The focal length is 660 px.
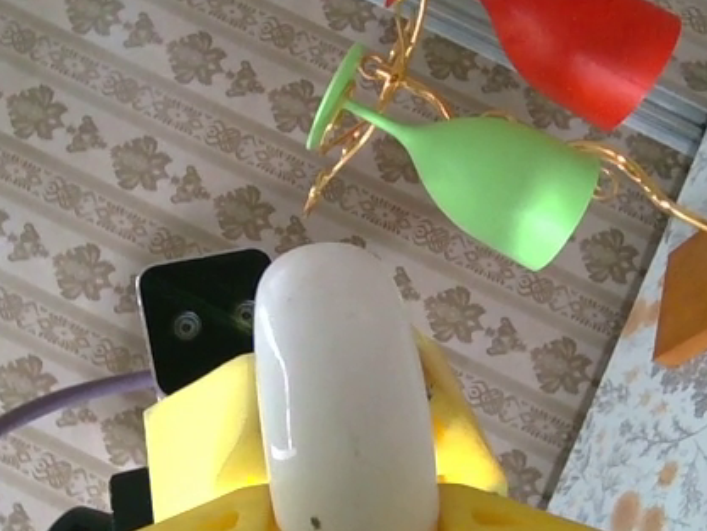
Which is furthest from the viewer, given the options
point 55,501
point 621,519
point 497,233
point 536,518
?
point 55,501

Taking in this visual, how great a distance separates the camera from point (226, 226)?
769 millimetres

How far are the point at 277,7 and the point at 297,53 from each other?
6.2 centimetres

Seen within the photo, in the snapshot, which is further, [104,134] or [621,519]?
[104,134]

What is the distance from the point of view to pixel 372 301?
89 millimetres

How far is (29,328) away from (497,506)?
0.769m

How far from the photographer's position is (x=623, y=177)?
2.613ft

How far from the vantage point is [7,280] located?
749mm

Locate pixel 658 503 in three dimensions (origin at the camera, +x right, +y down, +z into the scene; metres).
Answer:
(0.230, 0.179, 0.497)

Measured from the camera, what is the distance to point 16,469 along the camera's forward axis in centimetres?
73.1

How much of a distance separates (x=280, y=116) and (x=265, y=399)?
2.390 ft

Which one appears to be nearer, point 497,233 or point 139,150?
point 497,233

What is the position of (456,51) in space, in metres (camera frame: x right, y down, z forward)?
(0.124, -0.258, 0.799)

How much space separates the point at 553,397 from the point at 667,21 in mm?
477

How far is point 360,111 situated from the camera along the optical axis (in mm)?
429

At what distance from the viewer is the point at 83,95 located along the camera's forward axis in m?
0.774

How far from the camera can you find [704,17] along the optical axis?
63.4cm
